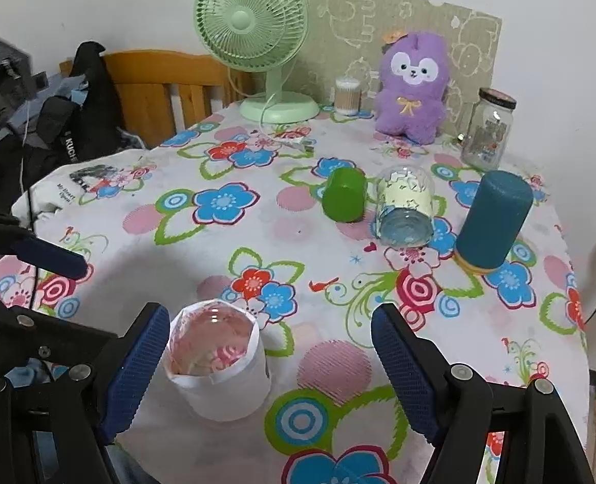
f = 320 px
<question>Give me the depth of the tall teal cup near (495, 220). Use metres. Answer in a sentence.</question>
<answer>Along the camera's viewing axis, the tall teal cup near (495, 220) is 0.269 m out.</answer>
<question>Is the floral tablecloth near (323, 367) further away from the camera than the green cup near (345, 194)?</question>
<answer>no</answer>
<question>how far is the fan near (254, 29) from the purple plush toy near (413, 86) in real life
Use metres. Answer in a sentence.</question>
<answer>Measured point to point, the purple plush toy near (413, 86) and the fan near (254, 29) are 0.297 m apart.</answer>
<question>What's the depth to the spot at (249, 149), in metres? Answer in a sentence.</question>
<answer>The photo places the spot at (249, 149) at a depth of 0.504 m.</answer>
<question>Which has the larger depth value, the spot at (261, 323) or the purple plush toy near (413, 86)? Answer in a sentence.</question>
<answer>Of the spot at (261, 323) and the purple plush toy near (413, 86), the one sitting further away is the purple plush toy near (413, 86).</answer>
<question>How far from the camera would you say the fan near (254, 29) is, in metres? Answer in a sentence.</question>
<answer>From the viewpoint of this photo, the fan near (254, 29) is 0.438 m away.</answer>
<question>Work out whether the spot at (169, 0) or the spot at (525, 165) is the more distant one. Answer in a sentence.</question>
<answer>Of the two, the spot at (169, 0) and the spot at (525, 165), the farther is the spot at (169, 0).</answer>
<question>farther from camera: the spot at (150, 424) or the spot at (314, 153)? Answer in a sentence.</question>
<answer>Ranking the spot at (150, 424) and the spot at (314, 153) by depth, the farther comes out as the spot at (314, 153).</answer>
